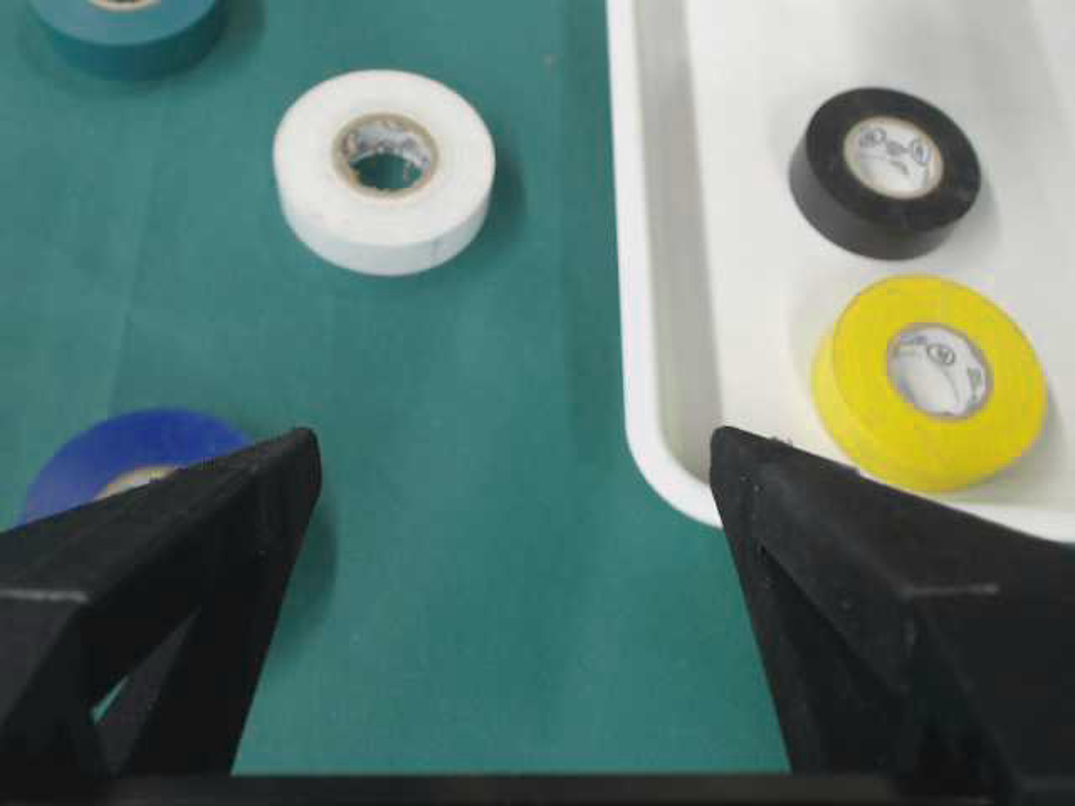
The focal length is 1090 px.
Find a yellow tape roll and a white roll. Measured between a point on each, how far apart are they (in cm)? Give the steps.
Yellow tape roll: at (931, 395), depth ≈ 36.8 cm
White roll: at (372, 113), depth ≈ 38.2 cm
Offset across the image ≈ 21.5 cm
Depth offset = 38.2 - 36.8 = 1.4 cm
Distance = sqrt(offset across the image^2 + depth offset^2) = sqrt(21.5^2 + 1.4^2) = 21.5 cm
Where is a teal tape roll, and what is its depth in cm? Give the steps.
Location: (113, 37)
Edges: (54, 39), (215, 39)
Size in the image = 215 - 54 = 161 px
Physical size ≈ 5.5 cm
Distance = focal length * physical size / size in the image = 1090 * 5.5 / 161 = 37.2 cm
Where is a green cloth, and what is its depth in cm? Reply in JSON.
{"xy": [501, 605], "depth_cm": 32.8}
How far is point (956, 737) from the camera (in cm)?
8.4
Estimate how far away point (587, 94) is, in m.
0.420
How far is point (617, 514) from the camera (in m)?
0.346
